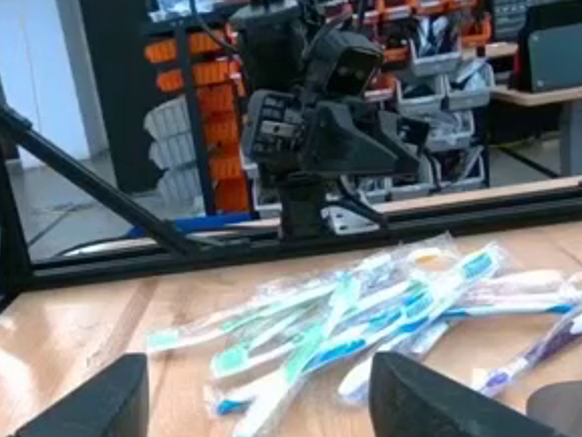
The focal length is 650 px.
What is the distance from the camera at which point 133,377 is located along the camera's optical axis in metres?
0.089

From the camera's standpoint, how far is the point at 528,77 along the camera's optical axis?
226.9 centimetres

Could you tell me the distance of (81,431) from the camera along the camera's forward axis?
7.0 cm

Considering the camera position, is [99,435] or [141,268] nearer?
[99,435]

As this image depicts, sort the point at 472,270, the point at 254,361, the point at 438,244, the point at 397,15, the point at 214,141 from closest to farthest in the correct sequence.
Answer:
the point at 254,361
the point at 472,270
the point at 438,244
the point at 397,15
the point at 214,141

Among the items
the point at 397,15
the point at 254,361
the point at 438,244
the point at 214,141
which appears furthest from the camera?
the point at 214,141

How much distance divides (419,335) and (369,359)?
0.168 ft

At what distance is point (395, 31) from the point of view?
2.330 meters

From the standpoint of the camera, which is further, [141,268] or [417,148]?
[141,268]

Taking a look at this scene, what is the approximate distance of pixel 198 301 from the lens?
668 millimetres

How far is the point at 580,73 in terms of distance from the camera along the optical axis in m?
2.244

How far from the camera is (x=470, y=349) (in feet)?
1.657

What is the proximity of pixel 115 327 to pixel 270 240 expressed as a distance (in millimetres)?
225

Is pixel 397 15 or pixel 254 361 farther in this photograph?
pixel 397 15

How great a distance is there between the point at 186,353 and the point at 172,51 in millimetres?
2391

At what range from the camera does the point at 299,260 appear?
0.747 m

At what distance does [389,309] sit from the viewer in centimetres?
53.6

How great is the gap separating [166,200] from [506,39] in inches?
61.80

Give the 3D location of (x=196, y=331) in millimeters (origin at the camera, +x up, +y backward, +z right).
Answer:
(-104, -589, -88)

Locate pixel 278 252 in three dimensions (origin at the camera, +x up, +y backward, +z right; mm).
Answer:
(-40, -756, -17)

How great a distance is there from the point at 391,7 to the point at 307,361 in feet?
6.547

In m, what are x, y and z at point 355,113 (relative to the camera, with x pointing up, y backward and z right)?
(0.088, -0.574, 0.052)
